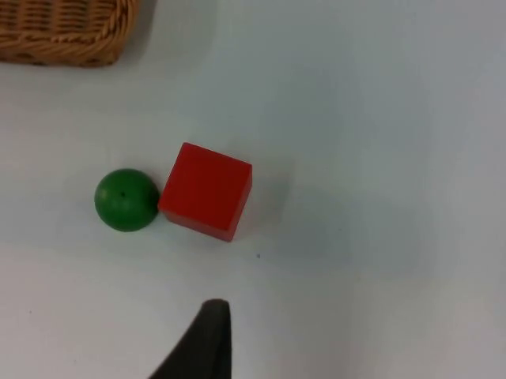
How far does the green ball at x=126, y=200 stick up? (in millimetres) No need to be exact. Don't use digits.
Forty-one millimetres.
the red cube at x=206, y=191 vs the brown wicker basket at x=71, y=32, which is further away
The brown wicker basket.
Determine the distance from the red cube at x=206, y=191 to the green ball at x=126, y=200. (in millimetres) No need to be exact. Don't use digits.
Fifty-five millimetres.
